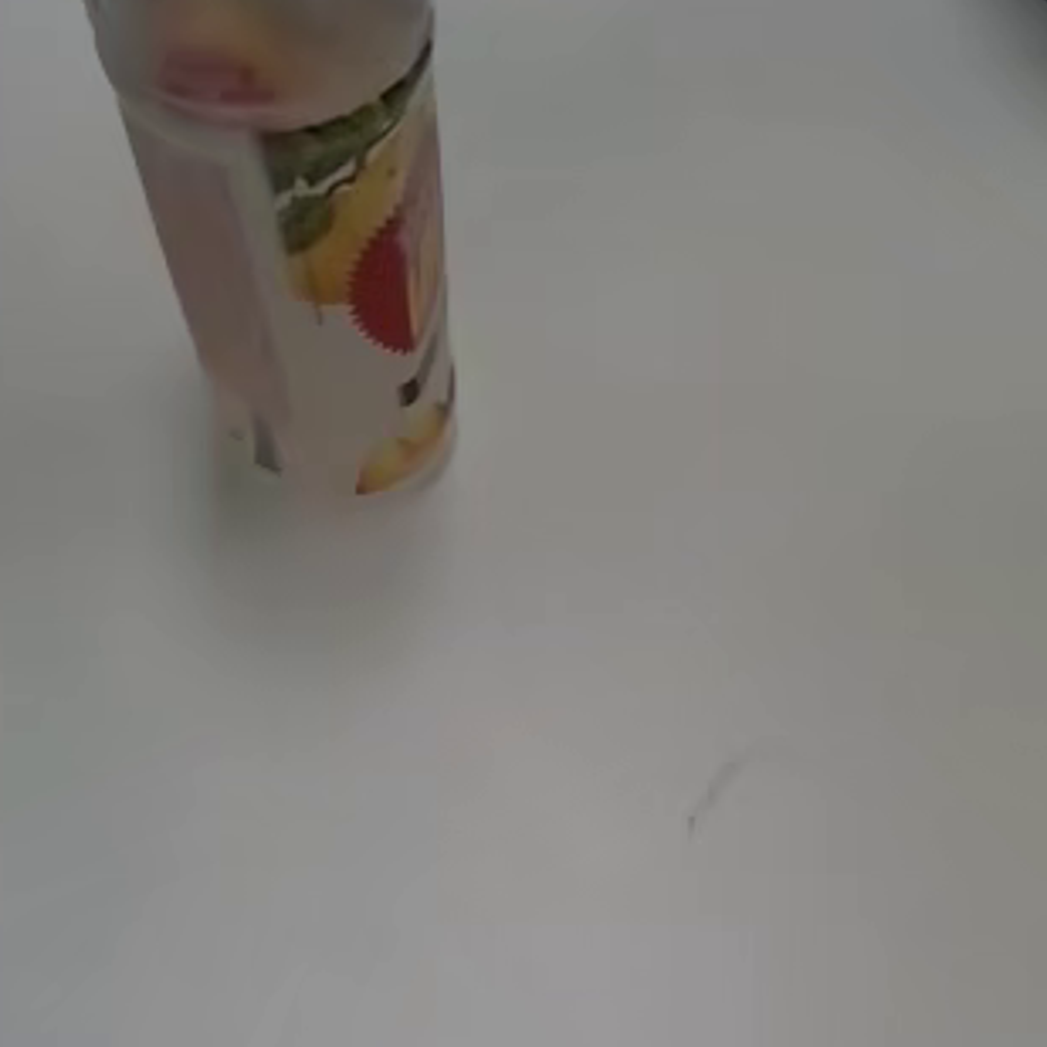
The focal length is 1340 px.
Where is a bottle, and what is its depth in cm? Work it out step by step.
Location: (282, 96)
Endpoints: (104, 68), (432, 49)
Apparent size = sqrt((432 - 104)^2 + (68 - 49)^2) = 329 px
Real size ≈ 6.3 cm
Depth = focal length * real size / apparent size = 1340 * 6.3 / 329 = 25.7 cm
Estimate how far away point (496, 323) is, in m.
0.41
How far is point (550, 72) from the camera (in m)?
0.46
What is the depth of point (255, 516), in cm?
37.5
